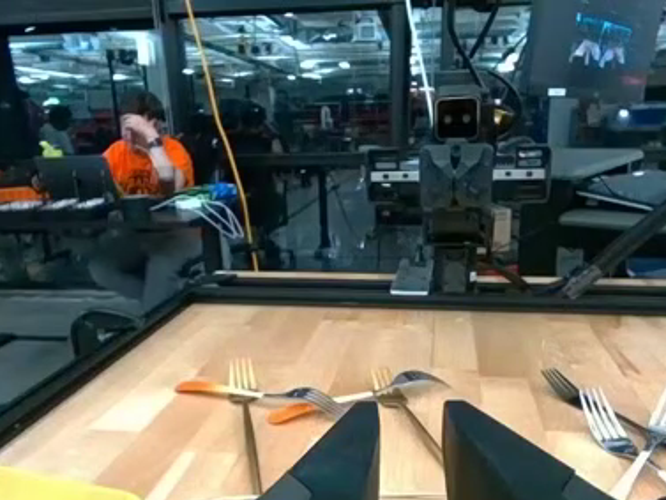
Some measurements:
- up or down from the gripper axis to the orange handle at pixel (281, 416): down
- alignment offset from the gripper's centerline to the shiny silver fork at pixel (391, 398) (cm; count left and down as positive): (-2, 19)
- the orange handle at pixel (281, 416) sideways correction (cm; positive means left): 7
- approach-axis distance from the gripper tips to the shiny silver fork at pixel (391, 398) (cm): 37
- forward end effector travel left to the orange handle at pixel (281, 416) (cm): 34
